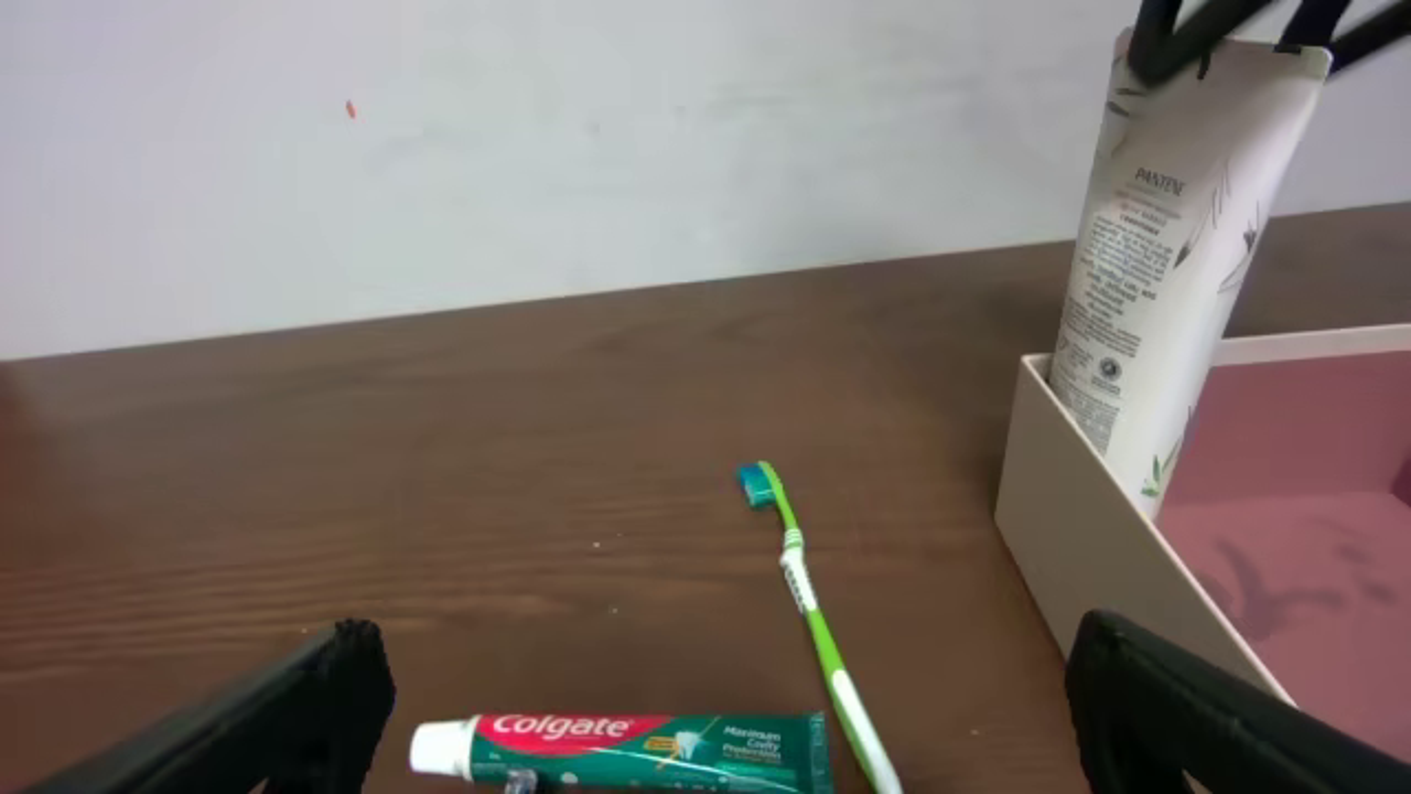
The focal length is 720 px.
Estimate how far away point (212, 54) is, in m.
0.502
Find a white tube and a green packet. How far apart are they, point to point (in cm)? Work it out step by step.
White tube: pixel (1198, 142), depth ~ 21.1 cm
Green packet: pixel (702, 750), depth ~ 24.3 cm
Difference across the image ~ 24.6 cm
Depth difference = 24.3 - 21.1 = 3.2 cm
Total distance = sqrt(difference across the image**2 + depth difference**2) = sqrt(24.6**2 + 3.2**2) = 24.8 cm
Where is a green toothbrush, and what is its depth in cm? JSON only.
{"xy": [761, 484], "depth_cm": 37.5}
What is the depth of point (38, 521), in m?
0.413
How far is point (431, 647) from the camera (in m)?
0.314
